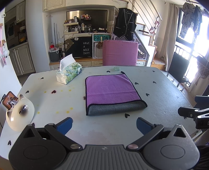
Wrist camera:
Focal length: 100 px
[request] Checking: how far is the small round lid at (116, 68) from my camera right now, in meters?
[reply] About 0.739 meters
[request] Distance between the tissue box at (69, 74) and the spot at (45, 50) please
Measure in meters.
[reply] About 1.738 meters
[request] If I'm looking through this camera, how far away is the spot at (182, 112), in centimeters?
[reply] About 14.7 centimeters
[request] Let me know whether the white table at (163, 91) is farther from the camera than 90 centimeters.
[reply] No
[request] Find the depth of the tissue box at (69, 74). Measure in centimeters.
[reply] About 55.5 centimeters
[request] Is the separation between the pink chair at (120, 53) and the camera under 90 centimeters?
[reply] No
